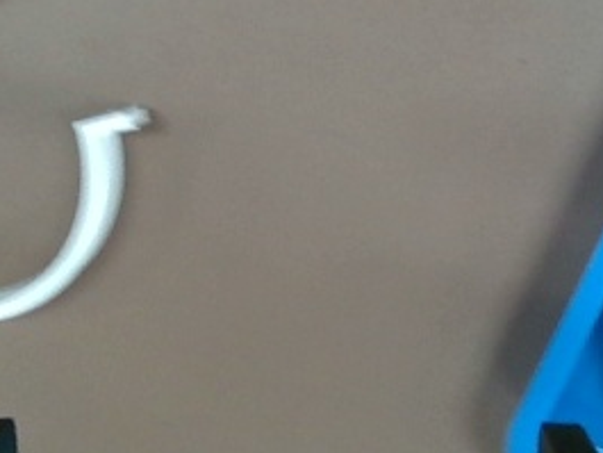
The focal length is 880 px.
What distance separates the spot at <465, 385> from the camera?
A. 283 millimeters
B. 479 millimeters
B.
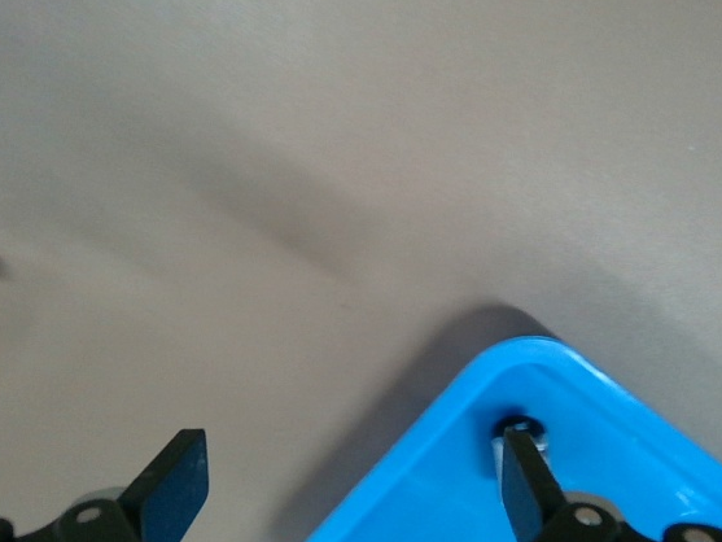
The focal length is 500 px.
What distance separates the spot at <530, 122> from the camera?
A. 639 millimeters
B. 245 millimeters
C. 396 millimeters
B.
